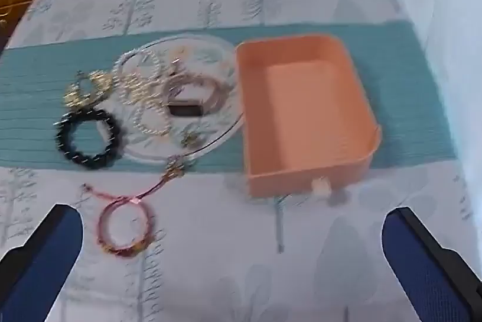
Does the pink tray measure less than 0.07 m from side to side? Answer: Nope
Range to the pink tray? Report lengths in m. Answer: 0.407 m
